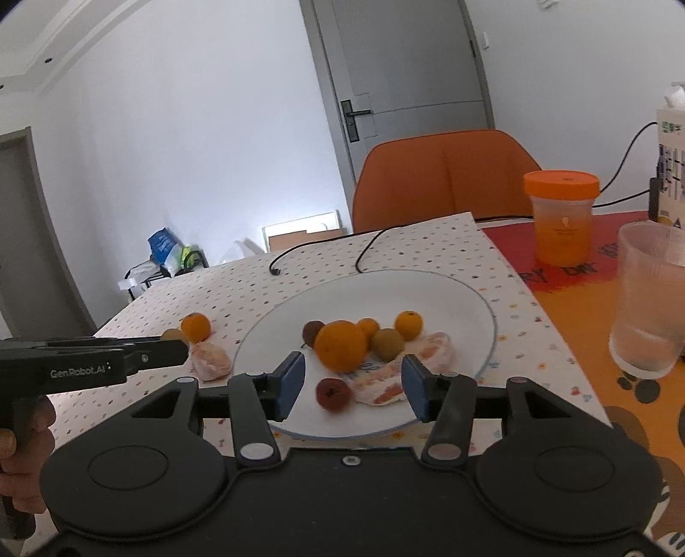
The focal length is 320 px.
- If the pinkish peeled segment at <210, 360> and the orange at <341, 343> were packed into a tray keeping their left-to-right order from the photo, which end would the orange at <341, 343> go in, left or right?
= right
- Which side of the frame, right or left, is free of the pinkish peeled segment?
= right
